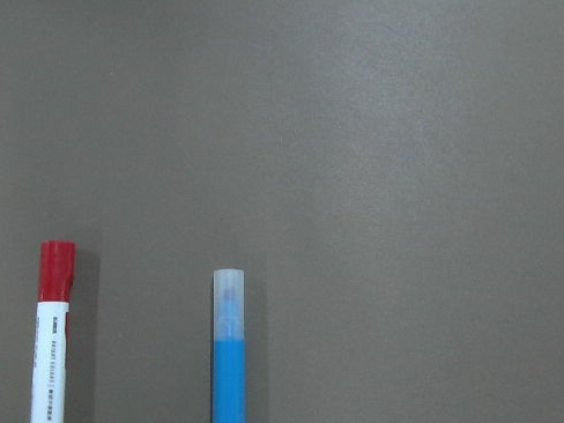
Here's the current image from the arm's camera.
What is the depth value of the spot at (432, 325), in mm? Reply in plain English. The distance between the lens and the spot at (432, 325) is 277 millimeters.
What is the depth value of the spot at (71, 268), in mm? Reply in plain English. The distance between the lens and the spot at (71, 268) is 269 millimeters.
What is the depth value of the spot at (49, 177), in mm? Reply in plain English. The distance between the lens and the spot at (49, 177) is 289 millimeters.
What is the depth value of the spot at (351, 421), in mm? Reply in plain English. The distance between the lens and the spot at (351, 421) is 264 millimeters.
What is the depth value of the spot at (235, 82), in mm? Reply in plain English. The distance between the lens and the spot at (235, 82) is 306 millimeters.
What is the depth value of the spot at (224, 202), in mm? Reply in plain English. The distance between the lens and the spot at (224, 202) is 289 millimeters.
